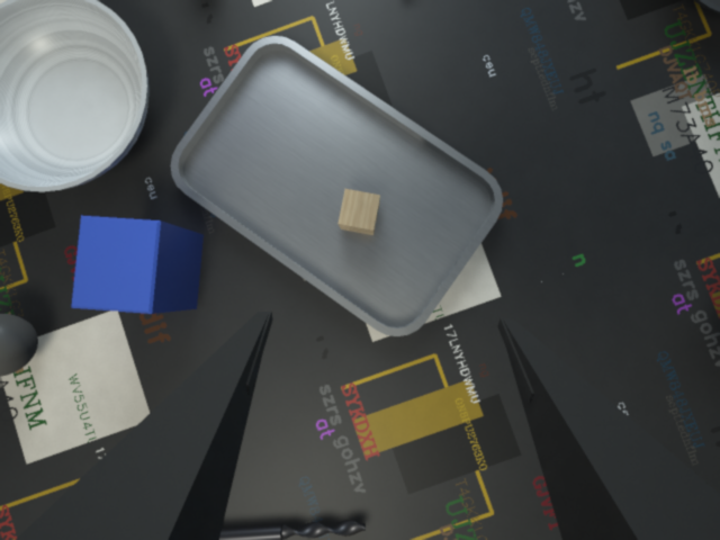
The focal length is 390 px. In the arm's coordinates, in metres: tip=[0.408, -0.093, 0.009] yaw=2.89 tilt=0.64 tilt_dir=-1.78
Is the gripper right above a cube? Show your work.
Cube: pixel (359, 212)
Where the gripper would land, going straight down: (380, 306)
Offset right in the image ≈ -0.015 m
Offset up in the image ≈ 0.058 m
Image right, in the arm's axes = (cos(yaw), sin(yaw)) = (cos(2.89), sin(2.89)) = (-0.969, 0.249)
Image up, in the arm's axes = (-sin(yaw), cos(yaw)) = (-0.249, -0.969)
Move = offset right · image right + offset up · image up = -0.015 · (-0.969, 0.249) + 0.058 · (-0.249, -0.969) = (0.000, -0.060) m
New position = tip + move = (0.408, -0.093) + (0.000, -0.060) = (0.408, -0.153) m
Distance to move = √(0.000² + (-0.060)²) = 0.060 m
Lined up (within 0.02 m)? 0.060 ≥ 0.02, so no
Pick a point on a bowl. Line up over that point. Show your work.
Bowl: pixel (66, 92)
Where the gripper would land, going straight down: (380, 306)
Offset right in the image ≈ -0.222 m
Offset up in the image ≈ 0.140 m
Image right, in the arm's axes = (cos(yaw), sin(yaw)) = (cos(2.89), sin(2.89)) = (-0.969, 0.249)
Image up, in the arm's axes = (-sin(yaw), cos(yaw)) = (-0.249, -0.969)
Move = offset right · image right + offset up · image up = -0.222 · (-0.969, 0.249) + 0.140 · (-0.249, -0.969) = (0.180, -0.191) m
New position = tip + move = (0.408, -0.093) + (0.180, -0.191) = (0.588, -0.284) m
Distance to move = √(0.180² + (-0.191)²) = 0.262 m
Lined up before the move (within 0.02 m)? 0.262 ≥ 0.02, so no
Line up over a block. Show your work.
Block: pixel (136, 266)
Where the gripper would land, going straight down: (380, 306)
Offset right in the image ≈ -0.133 m
Offset up in the image ≈ 0.019 m
Image right, in the arm's axes = (cos(yaw), sin(yaw)) = (cos(2.89), sin(2.89)) = (-0.969, 0.249)
Image up, in the arm's axes = (-sin(yaw), cos(yaw)) = (-0.249, -0.969)
Move = offset right · image right + offset up · image up = -0.133 · (-0.969, 0.249) + 0.019 · (-0.249, -0.969) = (0.124, -0.052) m
New position = tip + move = (0.408, -0.093) + (0.124, -0.052) = (0.532, -0.145) m
Distance to move = √(0.124² + (-0.052)²) = 0.134 m
Lined up before the move (within 0.02 m)? 0.134 ≥ 0.02, so no
